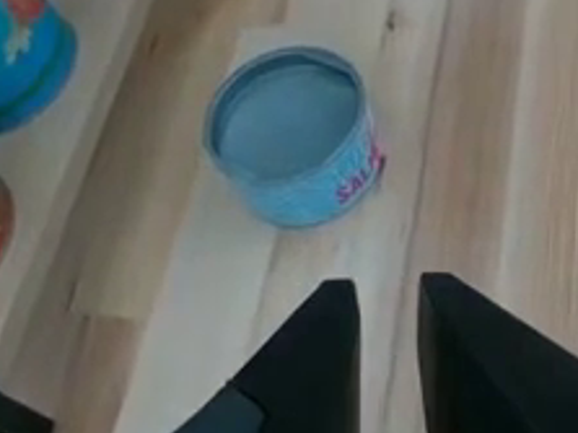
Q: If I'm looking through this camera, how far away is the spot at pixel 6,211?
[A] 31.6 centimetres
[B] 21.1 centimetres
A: [A] 31.6 centimetres
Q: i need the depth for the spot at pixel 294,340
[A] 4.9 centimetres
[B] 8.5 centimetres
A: [B] 8.5 centimetres
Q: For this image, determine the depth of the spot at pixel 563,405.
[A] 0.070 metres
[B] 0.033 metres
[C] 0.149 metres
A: [A] 0.070 metres
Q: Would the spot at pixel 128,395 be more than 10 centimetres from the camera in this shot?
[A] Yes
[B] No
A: [A] Yes
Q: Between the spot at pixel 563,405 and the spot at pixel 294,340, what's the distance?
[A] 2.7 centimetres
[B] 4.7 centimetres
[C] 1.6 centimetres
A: [A] 2.7 centimetres
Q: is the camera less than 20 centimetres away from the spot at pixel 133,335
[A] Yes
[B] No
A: [B] No
